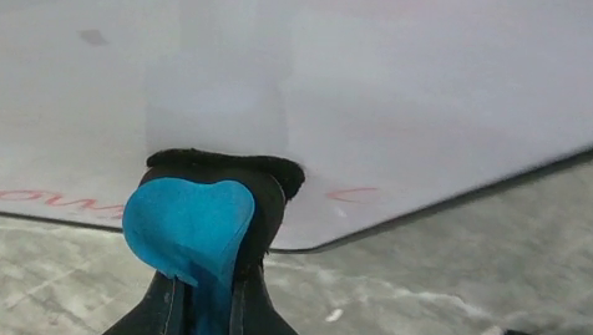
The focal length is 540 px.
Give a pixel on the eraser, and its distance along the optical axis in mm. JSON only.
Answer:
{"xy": [188, 234], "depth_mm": 117}

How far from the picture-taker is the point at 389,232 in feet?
0.801

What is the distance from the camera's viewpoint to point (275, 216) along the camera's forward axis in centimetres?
12.1

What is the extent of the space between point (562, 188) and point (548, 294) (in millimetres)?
50

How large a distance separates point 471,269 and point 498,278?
1.3 centimetres

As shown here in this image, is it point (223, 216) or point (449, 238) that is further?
point (449, 238)

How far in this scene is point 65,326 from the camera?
245 mm

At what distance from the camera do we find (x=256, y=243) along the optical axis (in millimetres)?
119

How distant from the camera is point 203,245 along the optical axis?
117 millimetres

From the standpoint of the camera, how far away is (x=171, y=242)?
118 millimetres

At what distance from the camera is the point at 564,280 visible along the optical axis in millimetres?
255

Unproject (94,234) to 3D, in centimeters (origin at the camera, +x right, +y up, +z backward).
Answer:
(-9.2, -3.0, -23.5)

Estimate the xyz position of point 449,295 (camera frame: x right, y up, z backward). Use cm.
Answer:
(6.9, -5.9, -25.3)

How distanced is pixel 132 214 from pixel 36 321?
0.546 feet

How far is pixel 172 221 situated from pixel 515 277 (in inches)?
7.43

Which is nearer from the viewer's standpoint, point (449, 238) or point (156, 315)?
point (156, 315)

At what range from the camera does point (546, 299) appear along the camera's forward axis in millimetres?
256
